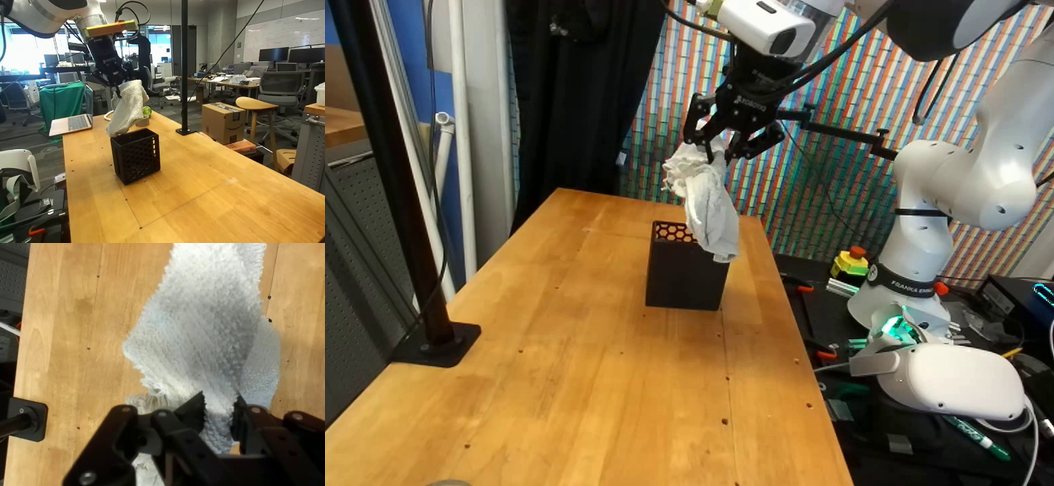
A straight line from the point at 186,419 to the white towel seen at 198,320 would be 3 inches long.
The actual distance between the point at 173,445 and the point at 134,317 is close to 15 inches.
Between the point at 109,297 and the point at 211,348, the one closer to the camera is the point at 211,348.
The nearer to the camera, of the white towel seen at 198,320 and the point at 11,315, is the white towel seen at 198,320.
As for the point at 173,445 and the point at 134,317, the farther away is the point at 134,317.
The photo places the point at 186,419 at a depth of 5 inches.
